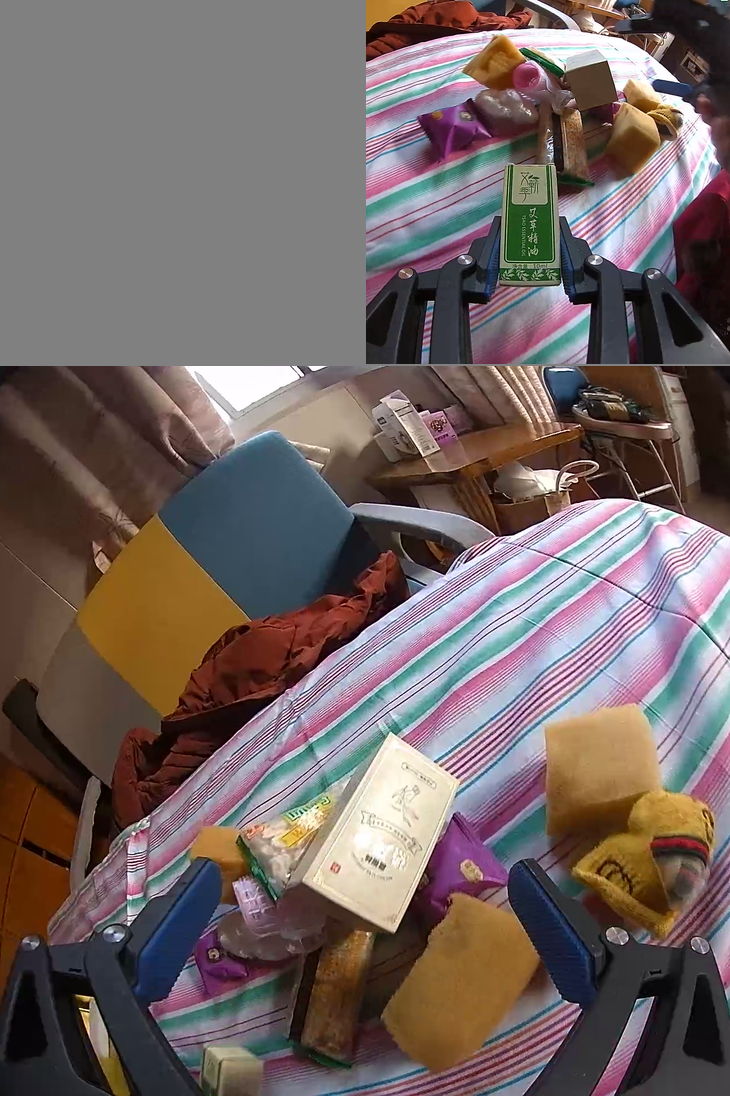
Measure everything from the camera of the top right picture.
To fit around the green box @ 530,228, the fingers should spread 30 millimeters.
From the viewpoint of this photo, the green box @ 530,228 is 99 millimeters away.
